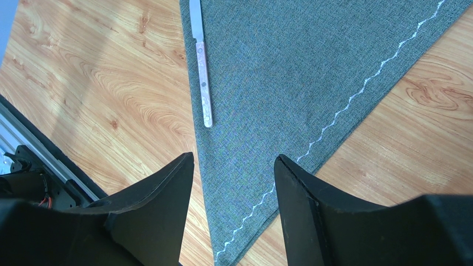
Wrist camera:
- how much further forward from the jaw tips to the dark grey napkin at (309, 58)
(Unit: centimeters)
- 16.0 cm
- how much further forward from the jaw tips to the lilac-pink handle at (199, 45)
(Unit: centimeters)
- 21.5 cm
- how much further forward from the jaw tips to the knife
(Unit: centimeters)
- 14.6 cm
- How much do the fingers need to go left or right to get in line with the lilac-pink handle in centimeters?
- left 4.6 cm
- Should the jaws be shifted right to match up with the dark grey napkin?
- yes
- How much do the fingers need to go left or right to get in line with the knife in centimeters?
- left 3.4 cm
